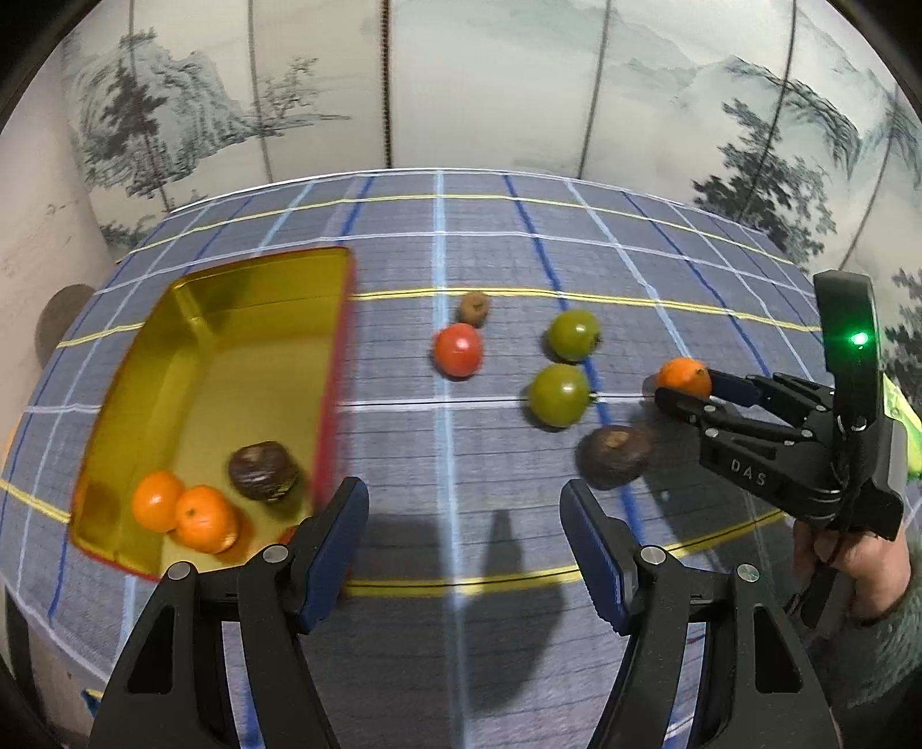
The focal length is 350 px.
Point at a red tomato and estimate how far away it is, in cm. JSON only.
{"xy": [456, 350], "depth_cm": 21.3}
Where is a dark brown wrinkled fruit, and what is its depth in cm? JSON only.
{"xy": [264, 472], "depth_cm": 15.4}
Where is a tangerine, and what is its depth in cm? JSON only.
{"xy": [206, 518], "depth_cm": 13.5}
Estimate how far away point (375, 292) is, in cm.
28.3
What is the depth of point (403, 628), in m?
0.139
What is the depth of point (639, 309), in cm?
28.9
